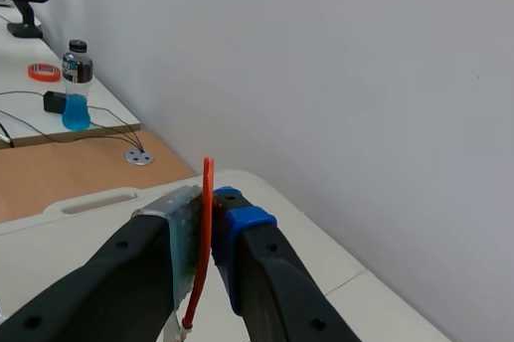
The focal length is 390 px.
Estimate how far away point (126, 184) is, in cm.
90.8
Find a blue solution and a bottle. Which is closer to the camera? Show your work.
Blue solution: pixel (76, 116), depth ≈ 100.5 cm
Bottle: pixel (76, 62), depth ≈ 90.8 cm
Comparison: 90.8 < 100.5
Closer to the camera: bottle
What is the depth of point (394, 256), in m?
0.662
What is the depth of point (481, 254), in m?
0.557
